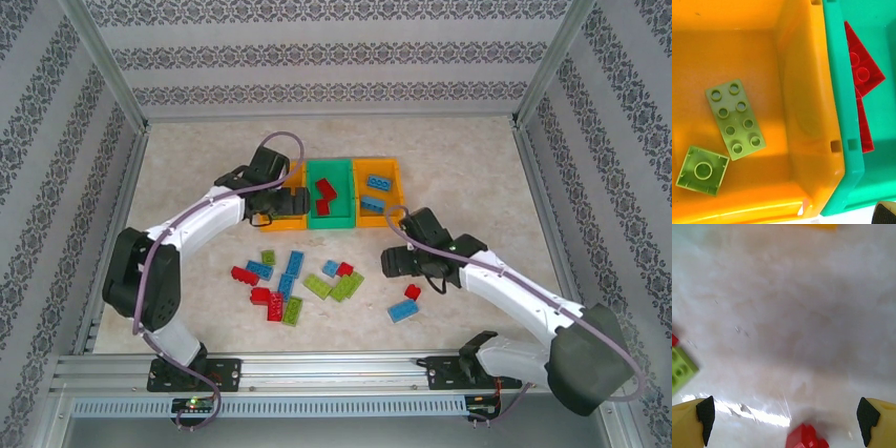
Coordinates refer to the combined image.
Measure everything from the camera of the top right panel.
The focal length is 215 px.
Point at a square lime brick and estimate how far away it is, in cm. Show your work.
Location: (702, 170)
Endpoints: (683, 165), (722, 178)
Apparent size = √((722 - 683)² + (178 - 165)²) = 41 px
True size ≈ 3.1 cm
Depth = focal length · true size / apparent size = 215 · 3.1 / 41 = 16.3 cm
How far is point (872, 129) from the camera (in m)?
0.212
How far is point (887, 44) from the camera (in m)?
0.219
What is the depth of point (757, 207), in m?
0.147
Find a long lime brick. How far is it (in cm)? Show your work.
Location: (736, 119)
Endpoints: (722, 84), (749, 153)
Apparent size = √((749 - 722)² + (153 - 84)²) = 74 px
True size ≈ 6.3 cm
Depth = focal length · true size / apparent size = 215 · 6.3 / 74 = 18.3 cm
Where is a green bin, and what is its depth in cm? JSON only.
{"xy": [839, 98], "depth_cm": 12.6}
